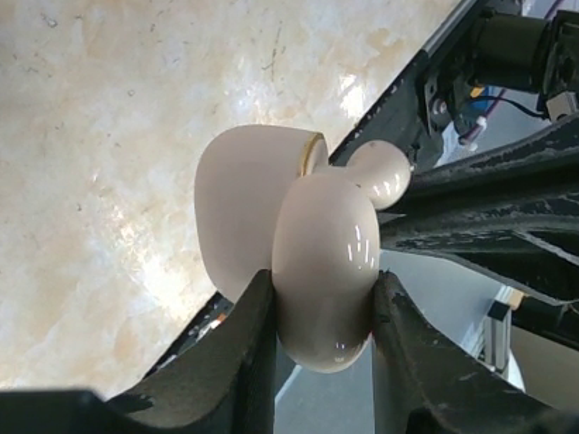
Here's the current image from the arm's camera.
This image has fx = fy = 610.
the depth at the spot at pixel (131, 244) (cm)?
It's 29.0 cm away.
I'm trying to figure out if the spot at pixel (282, 382) or the spot at pixel (386, 220) is closer to the camera. Which?
Going with the spot at pixel (386, 220).
Which one is closer up, the spot at pixel (207, 128) or the spot at pixel (17, 165)?
The spot at pixel (17, 165) is closest.
Let me check the distance from the spot at pixel (386, 220) to the spot at pixel (148, 50). I need it in cm.
My estimate is 15.3 cm.
Tell me the distance from the camera to the spot at pixel (40, 386). I need it in cm.
It's 27.2 cm away.
What's the z-distance of the spot at pixel (148, 50) from the camera (cm)?
That's 26.1 cm.
